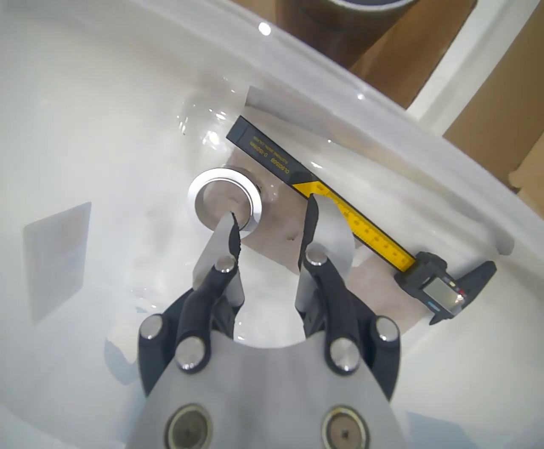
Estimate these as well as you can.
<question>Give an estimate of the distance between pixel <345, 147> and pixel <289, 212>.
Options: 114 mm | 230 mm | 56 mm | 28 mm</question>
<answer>56 mm</answer>
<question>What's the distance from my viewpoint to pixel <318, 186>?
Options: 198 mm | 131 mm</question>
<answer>131 mm</answer>
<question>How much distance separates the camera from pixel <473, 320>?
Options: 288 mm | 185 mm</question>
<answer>185 mm</answer>
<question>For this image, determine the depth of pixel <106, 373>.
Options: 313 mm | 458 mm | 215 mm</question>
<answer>215 mm</answer>
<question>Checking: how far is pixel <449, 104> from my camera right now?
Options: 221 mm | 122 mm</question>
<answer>122 mm</answer>
